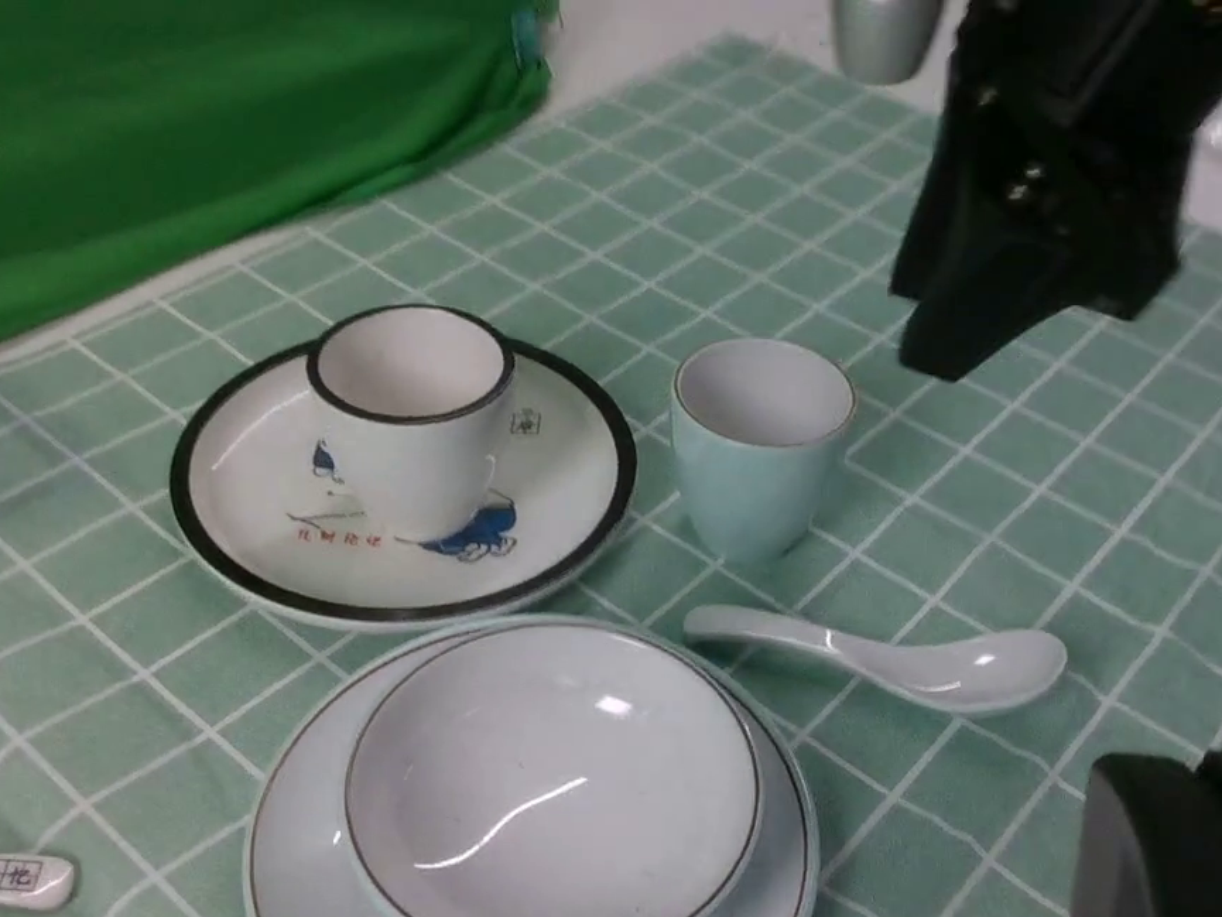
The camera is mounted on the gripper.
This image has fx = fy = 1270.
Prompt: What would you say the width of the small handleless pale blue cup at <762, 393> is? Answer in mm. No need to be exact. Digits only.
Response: 67

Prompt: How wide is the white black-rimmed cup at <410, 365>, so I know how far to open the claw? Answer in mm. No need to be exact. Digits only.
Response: 67

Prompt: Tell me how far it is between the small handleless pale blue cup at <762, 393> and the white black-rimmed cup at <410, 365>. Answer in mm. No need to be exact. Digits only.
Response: 144

